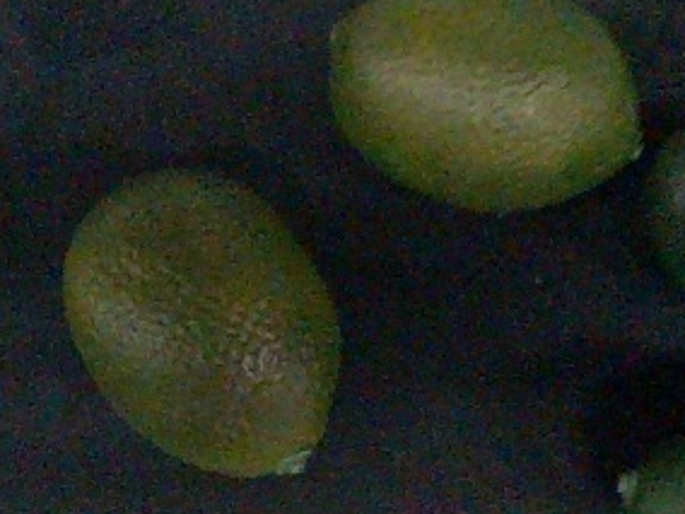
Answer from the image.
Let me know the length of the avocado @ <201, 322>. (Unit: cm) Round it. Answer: 9 centimeters
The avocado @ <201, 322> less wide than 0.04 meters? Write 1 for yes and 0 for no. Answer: 0
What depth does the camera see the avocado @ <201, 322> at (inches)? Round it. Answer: 9 inches
